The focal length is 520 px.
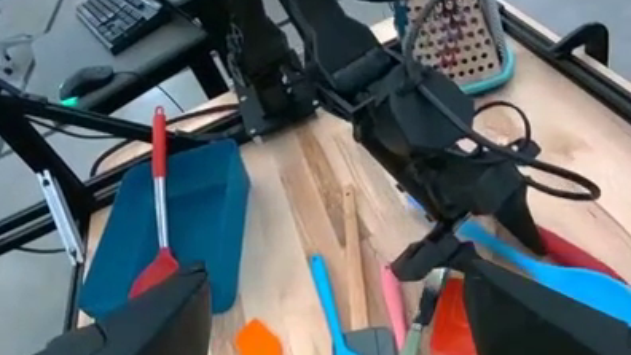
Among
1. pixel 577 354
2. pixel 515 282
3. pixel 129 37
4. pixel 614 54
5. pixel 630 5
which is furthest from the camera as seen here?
pixel 630 5

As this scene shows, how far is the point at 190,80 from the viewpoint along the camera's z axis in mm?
1196

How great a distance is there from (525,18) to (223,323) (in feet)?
2.029

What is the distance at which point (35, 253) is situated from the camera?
7.514 ft

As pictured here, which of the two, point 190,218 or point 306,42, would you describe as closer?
point 306,42

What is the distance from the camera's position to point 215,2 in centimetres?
102.6

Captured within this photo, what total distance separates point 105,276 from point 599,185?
58.9 centimetres

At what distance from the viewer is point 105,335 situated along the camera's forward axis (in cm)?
6.8

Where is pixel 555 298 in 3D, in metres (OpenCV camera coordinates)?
(0.039, 0.020, 0.085)

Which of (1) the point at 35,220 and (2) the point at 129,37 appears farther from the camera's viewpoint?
(2) the point at 129,37

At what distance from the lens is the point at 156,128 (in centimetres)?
75.6

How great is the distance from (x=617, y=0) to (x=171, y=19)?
1.916 metres

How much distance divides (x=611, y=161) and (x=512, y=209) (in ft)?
0.502

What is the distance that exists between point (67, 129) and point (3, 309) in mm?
1616

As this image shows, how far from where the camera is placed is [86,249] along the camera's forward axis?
0.774 metres

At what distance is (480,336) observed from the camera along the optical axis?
0.099 m

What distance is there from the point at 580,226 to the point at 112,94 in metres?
0.850

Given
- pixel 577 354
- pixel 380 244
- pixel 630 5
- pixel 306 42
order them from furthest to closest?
pixel 630 5 → pixel 380 244 → pixel 306 42 → pixel 577 354

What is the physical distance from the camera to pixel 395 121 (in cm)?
41.4

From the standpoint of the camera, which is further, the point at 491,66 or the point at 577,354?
the point at 491,66

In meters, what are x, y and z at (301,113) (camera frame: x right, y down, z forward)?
(-0.023, -0.099, 0.811)

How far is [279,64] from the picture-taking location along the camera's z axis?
77.0 centimetres

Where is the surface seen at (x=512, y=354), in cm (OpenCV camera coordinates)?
(3.3, 3.0, 8.7)
